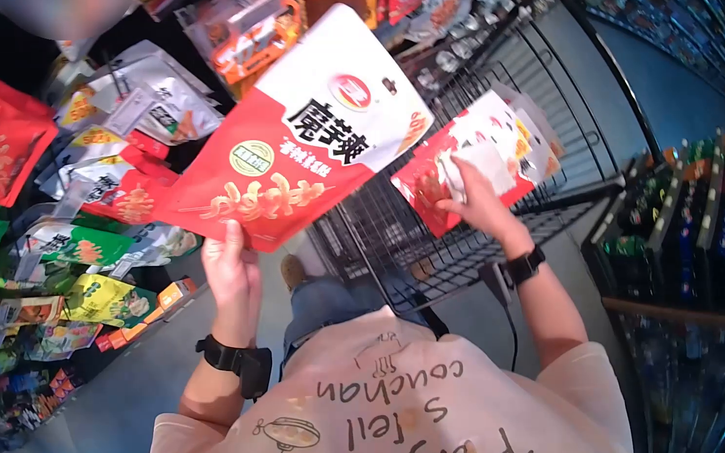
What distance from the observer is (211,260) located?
293mm

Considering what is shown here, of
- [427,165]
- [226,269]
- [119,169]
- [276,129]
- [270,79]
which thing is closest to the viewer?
[270,79]

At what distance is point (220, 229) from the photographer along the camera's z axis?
296mm

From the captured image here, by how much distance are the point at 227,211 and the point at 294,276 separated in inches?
40.67

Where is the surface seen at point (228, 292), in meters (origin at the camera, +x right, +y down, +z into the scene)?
(-0.141, 0.074, 0.292)

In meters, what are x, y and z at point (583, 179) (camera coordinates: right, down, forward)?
(0.658, -0.114, 0.703)

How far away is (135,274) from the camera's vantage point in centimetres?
86.8

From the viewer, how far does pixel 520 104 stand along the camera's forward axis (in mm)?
584

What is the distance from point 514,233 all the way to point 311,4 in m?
0.503

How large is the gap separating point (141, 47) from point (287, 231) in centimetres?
35.3

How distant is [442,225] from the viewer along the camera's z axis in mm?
646

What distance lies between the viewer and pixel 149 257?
0.751 metres

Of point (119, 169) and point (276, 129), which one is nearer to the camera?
point (276, 129)

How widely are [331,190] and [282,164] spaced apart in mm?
70

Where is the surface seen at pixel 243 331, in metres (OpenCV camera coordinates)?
(-0.131, 0.121, 0.305)

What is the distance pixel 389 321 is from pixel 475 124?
46.7cm

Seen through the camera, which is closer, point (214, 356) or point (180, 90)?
point (214, 356)

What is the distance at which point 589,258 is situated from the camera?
4.235 feet

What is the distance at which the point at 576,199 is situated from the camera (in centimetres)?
58.3

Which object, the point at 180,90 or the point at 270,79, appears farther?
the point at 180,90

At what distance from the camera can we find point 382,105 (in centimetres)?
24.1

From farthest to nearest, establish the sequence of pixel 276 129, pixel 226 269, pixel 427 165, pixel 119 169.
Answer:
pixel 427 165
pixel 119 169
pixel 226 269
pixel 276 129

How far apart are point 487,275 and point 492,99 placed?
426 millimetres
